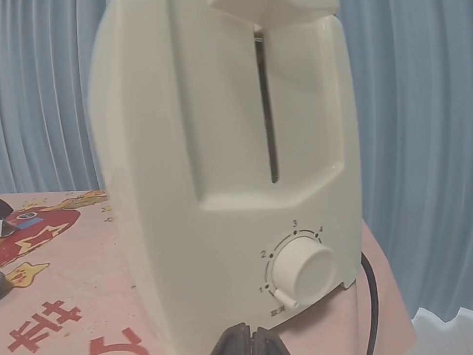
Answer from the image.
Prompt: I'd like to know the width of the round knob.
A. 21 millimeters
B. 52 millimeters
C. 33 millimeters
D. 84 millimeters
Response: C

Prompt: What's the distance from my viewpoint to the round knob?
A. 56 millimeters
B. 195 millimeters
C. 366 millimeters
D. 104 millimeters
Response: D

